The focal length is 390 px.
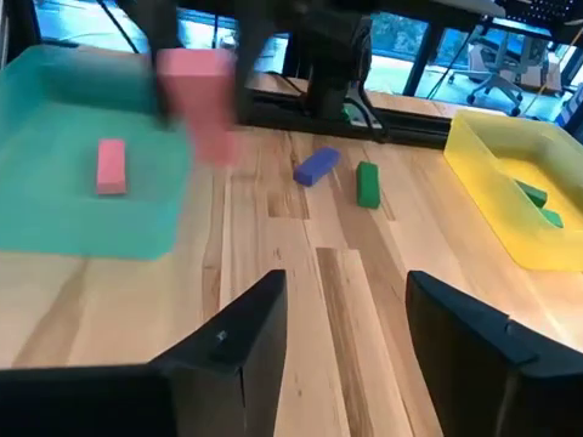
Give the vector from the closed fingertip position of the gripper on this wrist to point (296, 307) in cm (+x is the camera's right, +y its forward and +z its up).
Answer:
(-1.4, 21.7, -5.5)

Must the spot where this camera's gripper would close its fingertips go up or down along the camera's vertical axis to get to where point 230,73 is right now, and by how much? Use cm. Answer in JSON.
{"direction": "up", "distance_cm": 7.7}

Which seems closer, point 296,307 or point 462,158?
point 296,307

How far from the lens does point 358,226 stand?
41.8 centimetres

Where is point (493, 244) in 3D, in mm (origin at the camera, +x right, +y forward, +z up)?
(232, 434, -30)

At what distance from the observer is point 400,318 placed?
0.33m

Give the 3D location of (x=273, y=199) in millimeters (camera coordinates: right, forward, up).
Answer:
(-18, 427, 20)

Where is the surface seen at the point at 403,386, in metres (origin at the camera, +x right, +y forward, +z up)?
(0.084, 0.286, -0.125)

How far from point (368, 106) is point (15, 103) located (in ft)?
1.39

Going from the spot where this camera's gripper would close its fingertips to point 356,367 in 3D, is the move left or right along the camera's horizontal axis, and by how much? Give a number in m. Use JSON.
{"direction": "right", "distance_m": 0.030}

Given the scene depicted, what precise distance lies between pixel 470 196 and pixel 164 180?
377 mm

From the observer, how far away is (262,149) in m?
0.50

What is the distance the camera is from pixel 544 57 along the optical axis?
10.793ft

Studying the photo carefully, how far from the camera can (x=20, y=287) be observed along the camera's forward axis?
299 millimetres

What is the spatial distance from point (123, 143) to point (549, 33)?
8.044 feet

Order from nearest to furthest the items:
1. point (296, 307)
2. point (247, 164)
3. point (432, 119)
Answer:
point (296, 307) < point (247, 164) < point (432, 119)

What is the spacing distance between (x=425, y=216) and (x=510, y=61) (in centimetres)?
353.5

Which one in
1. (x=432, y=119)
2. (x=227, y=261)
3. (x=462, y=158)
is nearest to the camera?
(x=227, y=261)

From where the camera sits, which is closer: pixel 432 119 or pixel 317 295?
pixel 317 295

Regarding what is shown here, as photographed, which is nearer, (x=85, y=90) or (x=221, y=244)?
(x=221, y=244)

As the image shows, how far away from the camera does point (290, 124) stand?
0.54 meters

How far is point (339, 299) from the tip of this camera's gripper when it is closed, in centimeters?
23.8

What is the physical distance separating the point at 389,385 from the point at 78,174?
349mm

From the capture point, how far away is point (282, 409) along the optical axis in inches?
10.28

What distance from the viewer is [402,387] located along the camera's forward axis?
0.28 meters

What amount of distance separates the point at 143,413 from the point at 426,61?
115.30 inches

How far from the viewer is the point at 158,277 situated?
0.33 meters
